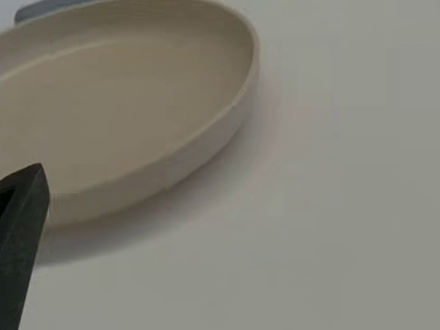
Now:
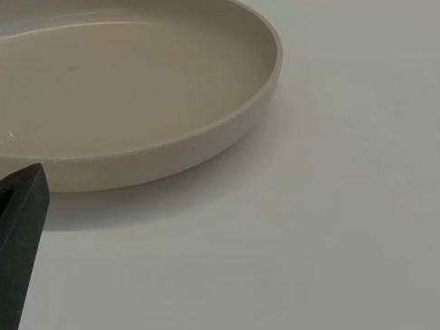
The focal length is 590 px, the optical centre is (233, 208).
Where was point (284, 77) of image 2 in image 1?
[268, 68]
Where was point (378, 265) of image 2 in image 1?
[380, 247]
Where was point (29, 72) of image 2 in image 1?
[20, 111]
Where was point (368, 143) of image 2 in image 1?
[358, 121]
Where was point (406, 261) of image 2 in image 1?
[408, 237]
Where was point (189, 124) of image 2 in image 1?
[178, 134]
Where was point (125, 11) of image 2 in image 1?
[103, 31]
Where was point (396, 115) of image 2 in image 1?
[384, 86]
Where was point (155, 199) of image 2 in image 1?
[153, 217]
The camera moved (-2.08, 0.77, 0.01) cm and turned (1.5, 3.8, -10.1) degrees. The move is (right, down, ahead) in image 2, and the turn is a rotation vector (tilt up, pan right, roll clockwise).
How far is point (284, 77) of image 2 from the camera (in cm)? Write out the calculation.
Same point in image 1: (268, 68)
Lens distortion: small
With the camera's turn undone = (268, 68) rotated by (-1.5, -3.8, 10.1) degrees = (251, 89)
Parallax in x = 251 − 284 = -33 px
Pixels from centre = 251 − 233 = 18 px
Depth = (focal length × move right − pixels from centre × move ahead) ÷ parallax = (590 × (-2.08) − 18 × 0.01) ÷ (-33) = (-1227.2 − 0.18) ÷ (-33) = -1227.38 ÷ (-33) = 37.2 cm
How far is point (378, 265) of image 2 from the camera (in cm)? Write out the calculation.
Same point in image 1: (380, 247)
Lens distortion: small
With the camera's turn undone = (380, 247) rotated by (-1.5, -3.8, 10.1) degrees = (329, 283)
Parallax in x = 329 − 378 = -49 px
Pixels from centre = 329 − 233 = 96 px
Depth = (focal length × move right − pixels from centre × move ahead) ÷ parallax = (590 × (-2.08) − 96 × 0.01) ÷ (-49) = (-1227.2 − 0.96) ÷ (-49) = -1228.16 ÷ (-49) = 25.1 cm
